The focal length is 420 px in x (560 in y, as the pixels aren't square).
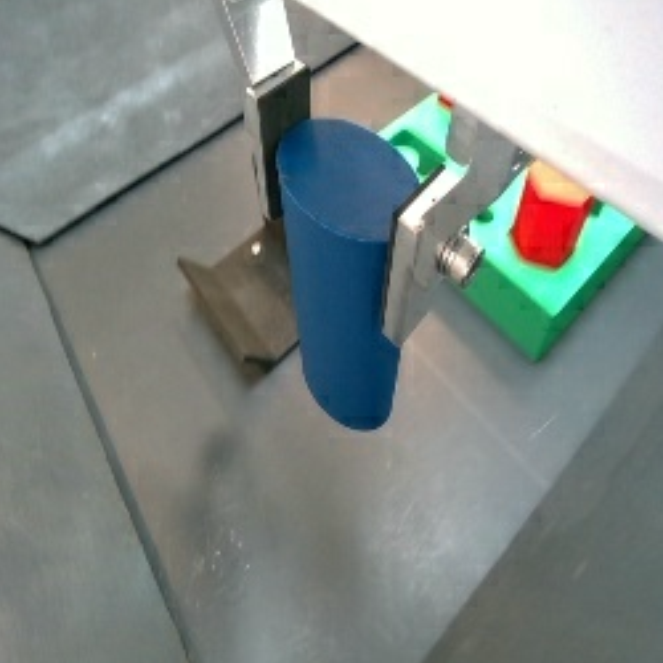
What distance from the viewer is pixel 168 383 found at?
0.377 meters

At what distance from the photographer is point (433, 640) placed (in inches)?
10.60

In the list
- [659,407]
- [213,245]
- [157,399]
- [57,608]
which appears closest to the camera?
[57,608]

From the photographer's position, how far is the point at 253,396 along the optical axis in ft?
1.194

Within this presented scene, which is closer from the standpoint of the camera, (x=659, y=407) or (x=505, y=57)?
(x=505, y=57)

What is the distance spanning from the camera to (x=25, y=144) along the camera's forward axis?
47.1 centimetres

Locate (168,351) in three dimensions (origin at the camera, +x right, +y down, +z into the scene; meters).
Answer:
(-0.157, 0.014, 0.394)

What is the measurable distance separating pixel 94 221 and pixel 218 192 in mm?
155

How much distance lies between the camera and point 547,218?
1.047 feet

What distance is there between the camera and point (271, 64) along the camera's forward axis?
0.422 feet

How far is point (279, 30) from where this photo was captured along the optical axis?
12.8cm

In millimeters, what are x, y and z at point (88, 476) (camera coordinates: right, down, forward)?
(-188, 84, 313)

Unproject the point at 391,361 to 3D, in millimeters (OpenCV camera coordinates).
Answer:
(24, 9, 168)

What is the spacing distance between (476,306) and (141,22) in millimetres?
484

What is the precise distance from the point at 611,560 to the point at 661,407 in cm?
11.3

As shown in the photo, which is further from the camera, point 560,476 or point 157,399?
point 157,399

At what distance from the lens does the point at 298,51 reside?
602mm

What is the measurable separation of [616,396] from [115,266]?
1.623 ft

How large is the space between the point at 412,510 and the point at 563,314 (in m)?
0.171

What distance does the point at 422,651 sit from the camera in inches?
10.49

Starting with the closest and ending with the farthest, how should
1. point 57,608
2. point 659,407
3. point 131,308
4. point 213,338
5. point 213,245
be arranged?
point 57,608 < point 659,407 < point 213,338 < point 131,308 < point 213,245

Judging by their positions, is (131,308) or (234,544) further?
(131,308)

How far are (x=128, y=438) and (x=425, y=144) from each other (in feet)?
1.185
